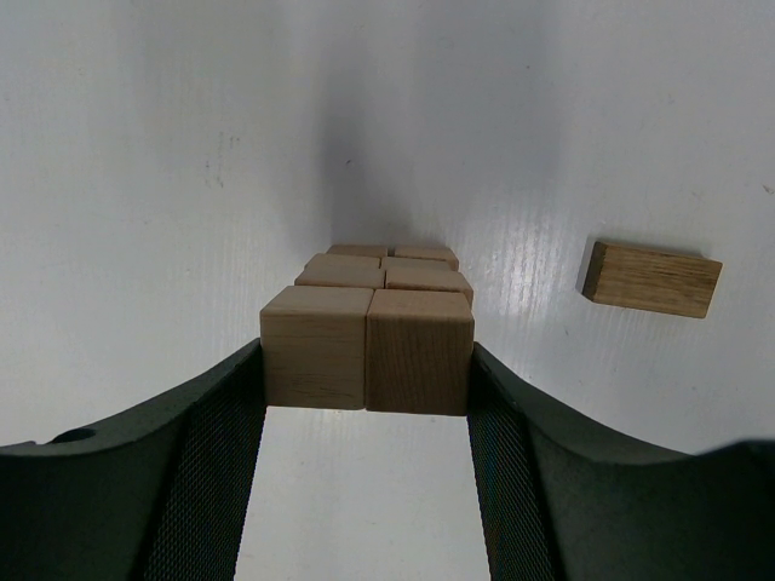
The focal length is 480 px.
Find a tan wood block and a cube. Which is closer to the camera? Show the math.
Tan wood block: at (627, 277), depth ≈ 23.2 cm
Cube: at (313, 326), depth ≈ 13.4 cm
Comparison: 13.4 < 23.2
Closer: cube
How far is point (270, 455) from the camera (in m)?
0.279
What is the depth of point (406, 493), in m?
0.283
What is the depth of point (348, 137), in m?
0.231
